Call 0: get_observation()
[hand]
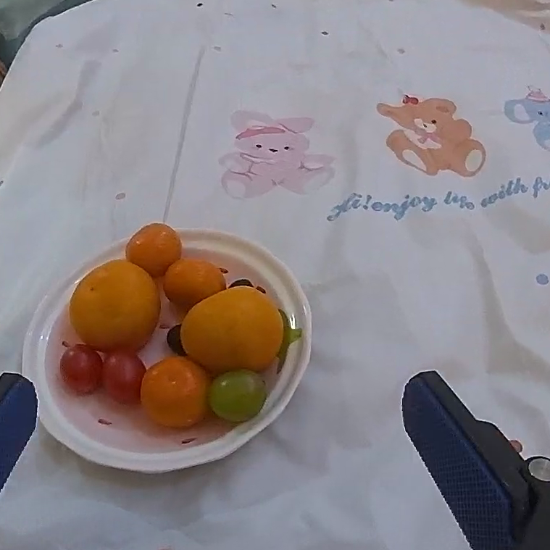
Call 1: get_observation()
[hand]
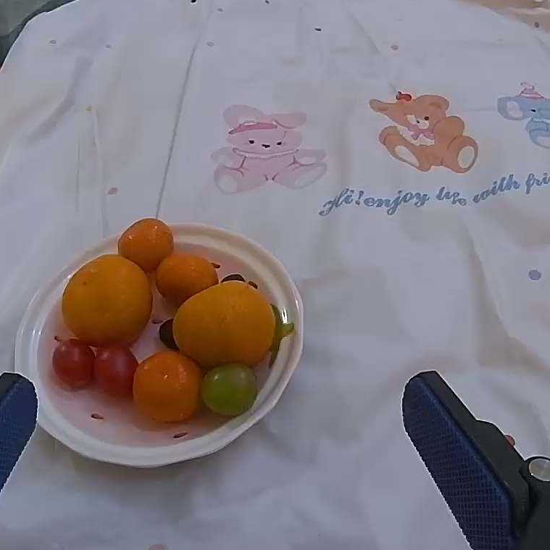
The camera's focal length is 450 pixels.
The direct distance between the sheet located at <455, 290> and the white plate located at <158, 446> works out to 22 centimeters.
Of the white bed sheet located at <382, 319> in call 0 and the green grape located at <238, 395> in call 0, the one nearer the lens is the green grape.
